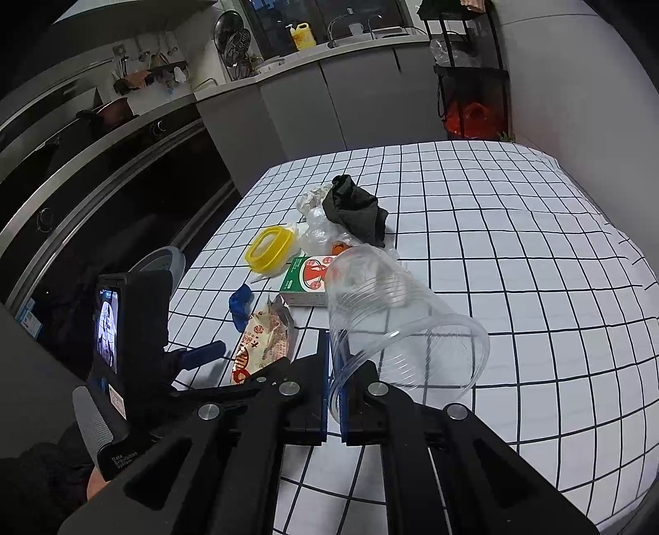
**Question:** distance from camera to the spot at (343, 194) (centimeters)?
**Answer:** About 28.0 cm

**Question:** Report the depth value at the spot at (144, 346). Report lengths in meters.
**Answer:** About 0.094 m

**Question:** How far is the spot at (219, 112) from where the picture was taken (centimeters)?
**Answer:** About 79.6 cm

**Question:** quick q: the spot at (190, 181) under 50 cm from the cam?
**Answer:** No

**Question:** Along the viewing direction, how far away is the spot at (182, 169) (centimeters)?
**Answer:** About 67.9 cm

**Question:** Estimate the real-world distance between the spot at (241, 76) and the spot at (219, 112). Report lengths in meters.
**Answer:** About 0.778 m

